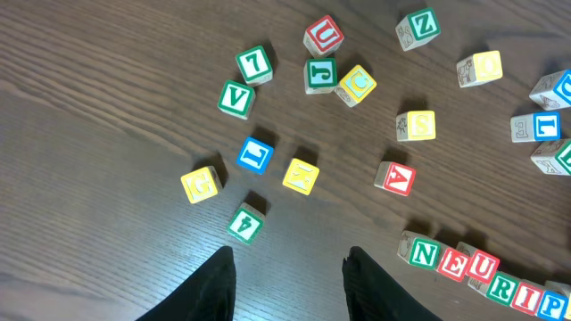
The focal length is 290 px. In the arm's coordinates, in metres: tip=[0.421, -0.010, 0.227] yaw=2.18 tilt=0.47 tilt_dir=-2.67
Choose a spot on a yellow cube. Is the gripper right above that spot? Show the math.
Yellow cube: pixel (300, 178)
Going straight down, the gripper lands at: (271, 192)
Gap right in the picture: about 0.028 m
Gap up in the picture: about 0.018 m
Picture right, in the arm's axes = (cos(yaw), sin(yaw)) = (cos(2.18), sin(2.18)) = (-0.572, 0.820)
Picture up, in the arm's axes = (-sin(yaw), cos(yaw)) = (-0.820, -0.572)
Move = gap right * picture right + gap up * picture up = 0.028 * (-0.572, 0.820) + 0.018 * (-0.820, -0.572) = (-0.031, 0.013) m
Target = tip + move = (0.421, -0.010) + (-0.031, 0.013) = (0.390, 0.003) m
Length of the move = sqrt((-0.031)^2 + 0.013^2) = 0.034 m
Lined up (within 0.02 m)? 0.034 >= 0.02, so no
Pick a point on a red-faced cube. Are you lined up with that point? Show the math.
Red-faced cube: pixel (324, 37)
Going straight down, the gripper lands at: (271, 192)
Gap right in the picture: about 0.053 m
Gap up in the picture: about 0.165 m
Picture right, in the arm's axes = (cos(yaw), sin(yaw)) = (cos(2.18), sin(2.18)) = (-0.572, 0.820)
Picture up, in the arm's axes = (-sin(yaw), cos(yaw)) = (-0.820, -0.572)
Move = gap right * picture right + gap up * picture up = 0.053 * (-0.572, 0.820) + 0.165 * (-0.820, -0.572) = (-0.166, -0.051) m
Target = tip + move = (0.421, -0.010) + (-0.166, -0.051) = (0.255, -0.061) m
Length of the move = sqrt((-0.166)^2 + (-0.051)^2) = 0.174 m
Lined up (within 0.02 m)? 0.174 >= 0.02, so no
